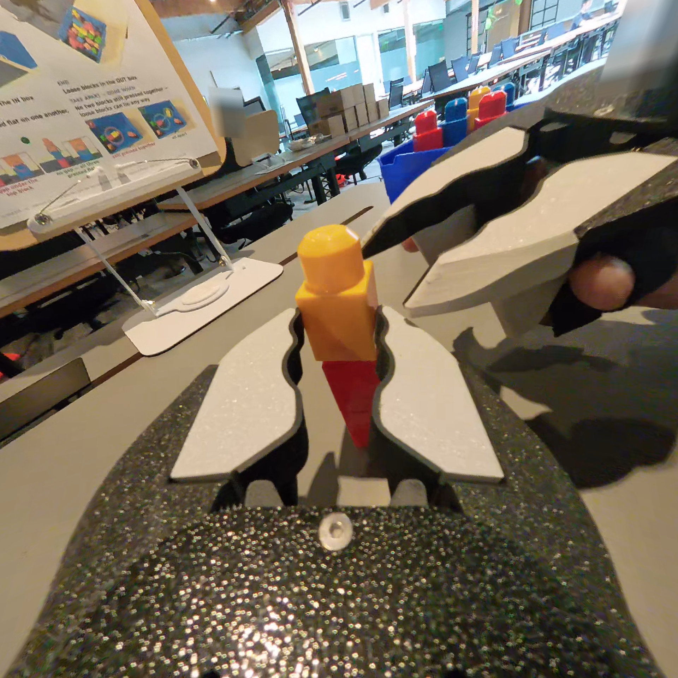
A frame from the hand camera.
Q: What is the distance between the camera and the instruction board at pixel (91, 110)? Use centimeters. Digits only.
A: 34.1
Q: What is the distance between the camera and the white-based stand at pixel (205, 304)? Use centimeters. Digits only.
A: 40.7
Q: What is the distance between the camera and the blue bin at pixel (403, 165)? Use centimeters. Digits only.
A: 36.8
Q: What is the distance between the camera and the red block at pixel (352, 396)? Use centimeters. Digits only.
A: 15.3
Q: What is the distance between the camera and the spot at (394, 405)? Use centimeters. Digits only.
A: 8.0
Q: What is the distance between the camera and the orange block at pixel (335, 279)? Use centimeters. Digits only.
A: 11.5
